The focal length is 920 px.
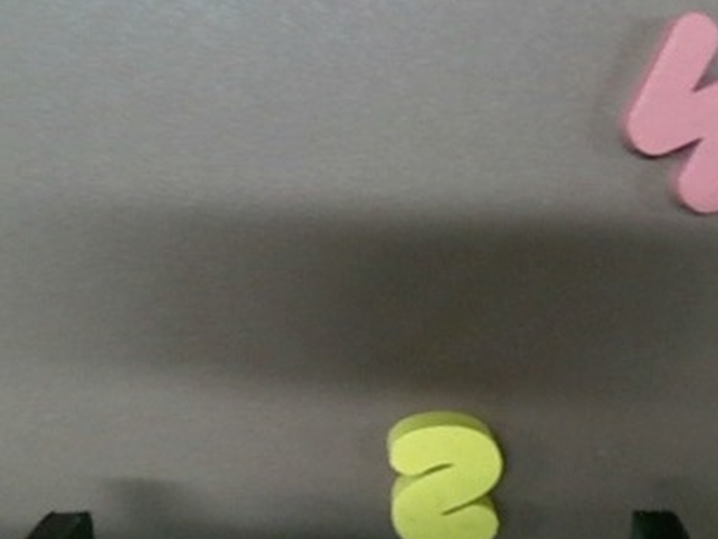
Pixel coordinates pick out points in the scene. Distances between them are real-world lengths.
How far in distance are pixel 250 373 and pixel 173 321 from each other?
17 millimetres

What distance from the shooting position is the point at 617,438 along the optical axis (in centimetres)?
17.4

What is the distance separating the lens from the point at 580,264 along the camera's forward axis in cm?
16.7

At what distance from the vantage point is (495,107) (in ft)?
0.527

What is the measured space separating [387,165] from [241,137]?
26mm

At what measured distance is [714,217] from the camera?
0.164 meters

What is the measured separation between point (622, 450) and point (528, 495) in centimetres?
2.0

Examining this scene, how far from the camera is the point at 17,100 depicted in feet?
0.531

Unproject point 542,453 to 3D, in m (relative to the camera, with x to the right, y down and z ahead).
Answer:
(0.035, 0.035, 0.175)

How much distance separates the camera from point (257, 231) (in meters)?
0.166

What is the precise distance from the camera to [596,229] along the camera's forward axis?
165mm

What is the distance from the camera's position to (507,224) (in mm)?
165

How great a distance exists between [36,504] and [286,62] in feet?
0.310

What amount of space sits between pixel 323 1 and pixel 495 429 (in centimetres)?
8.5

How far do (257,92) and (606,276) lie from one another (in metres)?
0.072

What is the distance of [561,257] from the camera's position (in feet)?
0.547

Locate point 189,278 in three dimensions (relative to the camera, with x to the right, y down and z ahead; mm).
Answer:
(-30, 1, 168)

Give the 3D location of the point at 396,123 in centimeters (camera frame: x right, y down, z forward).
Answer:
(0.7, -2.6, 16.2)
